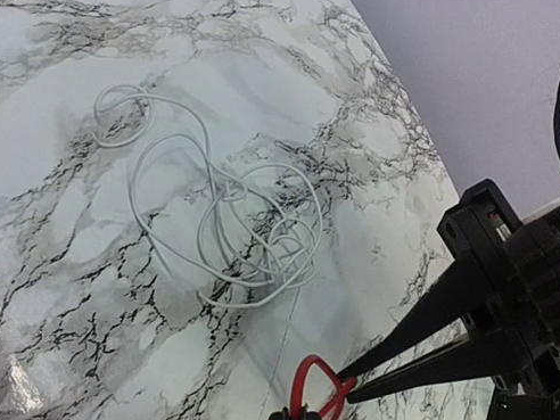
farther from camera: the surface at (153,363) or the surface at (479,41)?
the surface at (479,41)
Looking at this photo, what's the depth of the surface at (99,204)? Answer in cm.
15.6 cm
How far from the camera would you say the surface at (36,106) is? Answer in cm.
14.7 cm
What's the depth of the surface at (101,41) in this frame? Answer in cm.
18.2 cm
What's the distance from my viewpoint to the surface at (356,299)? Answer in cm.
25.5 cm
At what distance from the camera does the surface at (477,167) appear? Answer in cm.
50.5 cm
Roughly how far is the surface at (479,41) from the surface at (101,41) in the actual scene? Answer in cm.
46.7 cm
